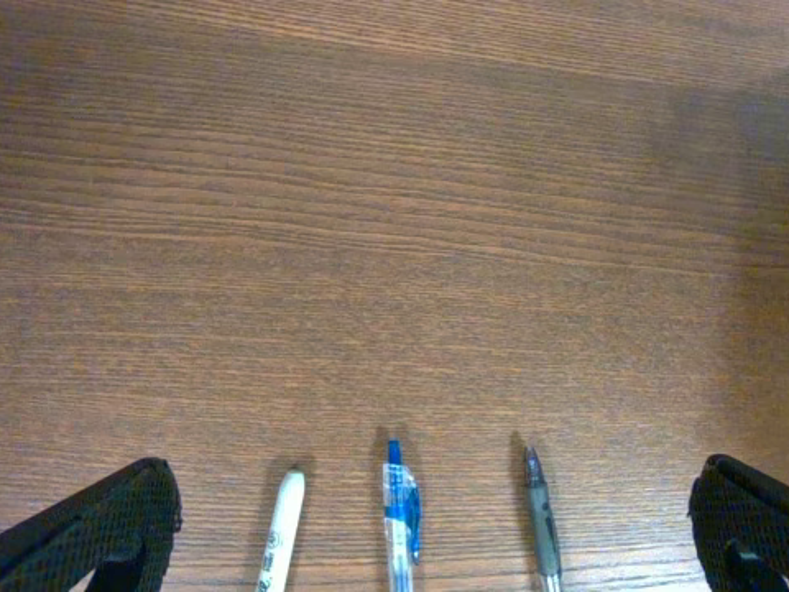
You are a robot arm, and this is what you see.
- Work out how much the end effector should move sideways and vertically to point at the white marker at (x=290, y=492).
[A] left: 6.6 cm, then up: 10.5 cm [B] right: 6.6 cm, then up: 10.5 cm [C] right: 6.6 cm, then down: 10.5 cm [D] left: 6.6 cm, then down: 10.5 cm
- D
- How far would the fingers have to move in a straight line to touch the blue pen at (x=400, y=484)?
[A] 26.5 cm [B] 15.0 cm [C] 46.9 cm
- B
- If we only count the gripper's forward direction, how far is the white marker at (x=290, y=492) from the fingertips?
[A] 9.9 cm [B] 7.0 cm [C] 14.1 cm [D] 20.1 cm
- A
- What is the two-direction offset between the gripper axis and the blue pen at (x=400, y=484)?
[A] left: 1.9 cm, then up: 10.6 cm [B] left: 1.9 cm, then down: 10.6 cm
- B
